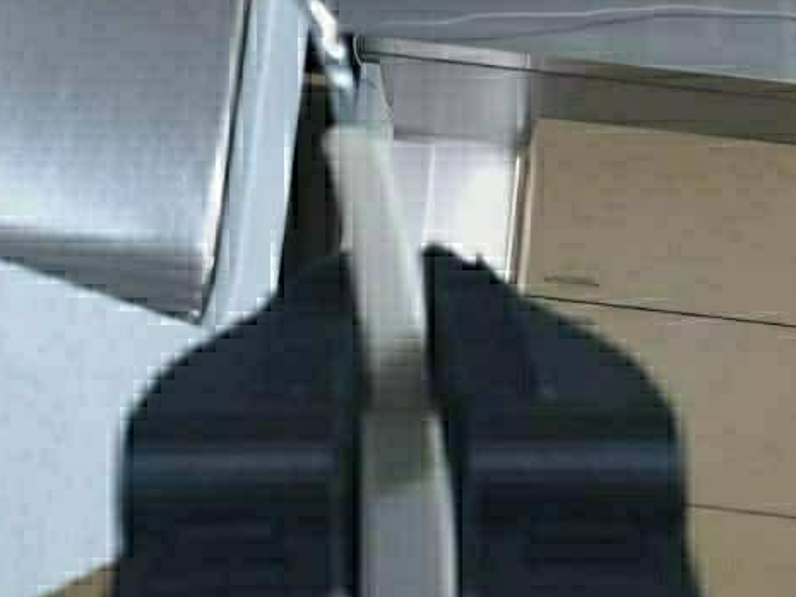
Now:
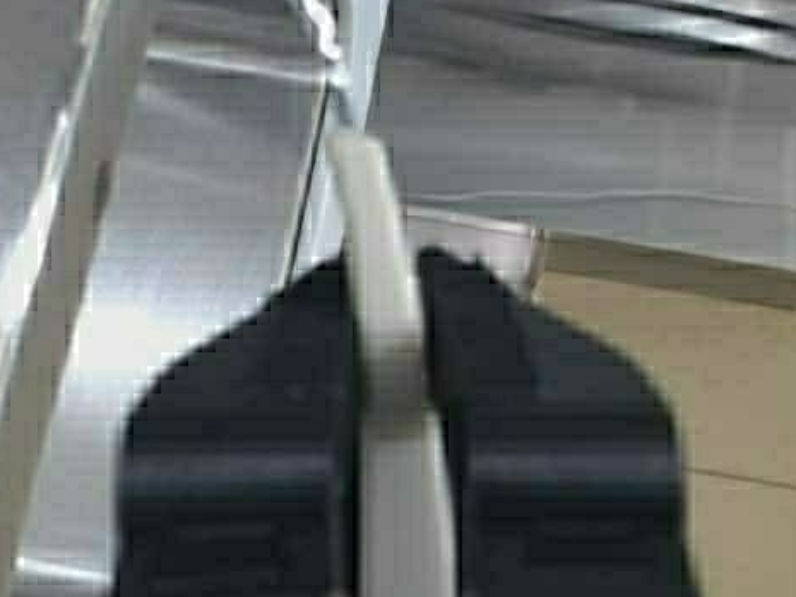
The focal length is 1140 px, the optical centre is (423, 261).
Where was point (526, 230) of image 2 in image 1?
[522, 59]
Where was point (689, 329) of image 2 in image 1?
[691, 167]
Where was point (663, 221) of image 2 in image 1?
[662, 39]
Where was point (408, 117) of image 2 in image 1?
out of view
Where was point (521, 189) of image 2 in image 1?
[511, 12]
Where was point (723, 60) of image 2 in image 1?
out of view
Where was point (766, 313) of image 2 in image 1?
[771, 147]
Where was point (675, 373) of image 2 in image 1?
[679, 213]
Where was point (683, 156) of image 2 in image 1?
out of view
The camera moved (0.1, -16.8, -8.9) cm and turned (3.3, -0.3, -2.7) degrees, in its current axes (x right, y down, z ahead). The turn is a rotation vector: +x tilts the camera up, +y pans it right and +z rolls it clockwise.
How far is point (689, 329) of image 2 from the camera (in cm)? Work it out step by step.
Same point in image 1: (691, 167)
Lens distortion: small
Corrected for the turn = (691, 167) rotated by (-3.3, 0.3, 2.7) degrees = (699, 246)
Disparity in y = 246 - 329 = -83 px
Pixels from centre = 246 - 261 = -15 px
Depth = (focal length * move down - pixels from centre * move ahead) / disparity = (1140 * (-16.8) - (-15) * (-8.9)) / (-83) = (-19152 - 133.5) / (-83) = -19285.5 / (-83) = 232.4 cm
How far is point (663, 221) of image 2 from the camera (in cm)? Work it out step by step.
Same point in image 1: (662, 39)
Lens distortion: small
Corrected for the turn = (662, 39) rotated by (-3.3, 0.3, 2.7) degrees = (675, 118)
Disparity in y = 118 - 221 = -103 px
Pixels from centre = 118 - 261 = -143 px
Depth = (focal length * move down - pixels from centre * move ahead) / disparity = (1140 * (-16.8) - (-143) * (-8.9)) / (-103) = (-19152 - 1272.7) / (-103) = -20424.7 / (-103) = 198.3 cm
